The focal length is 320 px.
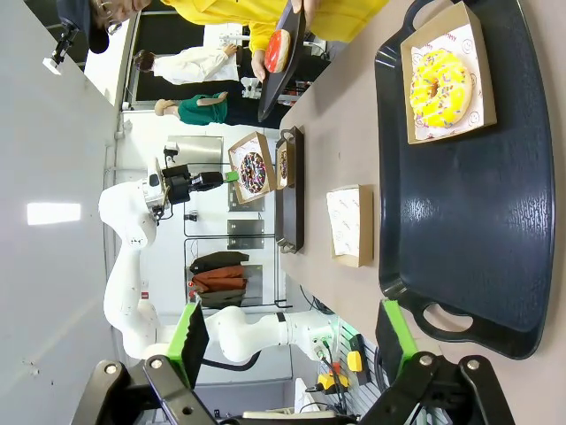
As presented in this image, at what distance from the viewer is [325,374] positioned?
99.2 centimetres

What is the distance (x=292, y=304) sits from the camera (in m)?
4.243

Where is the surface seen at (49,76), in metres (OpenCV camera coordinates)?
(-2.187, -1.333, 2.191)

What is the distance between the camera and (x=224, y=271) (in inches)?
160.06

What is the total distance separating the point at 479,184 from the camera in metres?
0.300

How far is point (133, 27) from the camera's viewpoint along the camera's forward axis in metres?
4.007

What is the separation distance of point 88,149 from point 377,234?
3848 millimetres

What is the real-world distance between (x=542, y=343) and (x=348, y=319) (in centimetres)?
45.6

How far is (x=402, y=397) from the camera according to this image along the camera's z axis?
7.5cm

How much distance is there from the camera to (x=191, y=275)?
4261mm

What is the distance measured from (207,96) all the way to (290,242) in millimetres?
2329

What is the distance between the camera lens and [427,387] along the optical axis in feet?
0.257

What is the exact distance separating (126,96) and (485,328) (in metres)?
5.378

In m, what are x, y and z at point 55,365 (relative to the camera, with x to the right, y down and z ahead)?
(-2.081, 1.321, 2.168)

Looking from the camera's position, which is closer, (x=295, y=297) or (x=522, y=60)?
(x=522, y=60)

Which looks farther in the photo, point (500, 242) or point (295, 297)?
point (295, 297)

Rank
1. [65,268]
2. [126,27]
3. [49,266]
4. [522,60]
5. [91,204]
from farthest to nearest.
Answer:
[126,27]
[91,204]
[65,268]
[49,266]
[522,60]

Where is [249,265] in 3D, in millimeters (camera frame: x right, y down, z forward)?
(-481, 637, 4466)

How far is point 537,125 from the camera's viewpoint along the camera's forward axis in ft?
0.718

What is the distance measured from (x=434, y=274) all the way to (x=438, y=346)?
0.096 meters

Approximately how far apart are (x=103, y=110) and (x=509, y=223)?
4.573 meters

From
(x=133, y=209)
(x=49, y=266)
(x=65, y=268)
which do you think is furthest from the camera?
(x=65, y=268)

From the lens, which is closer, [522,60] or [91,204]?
[522,60]
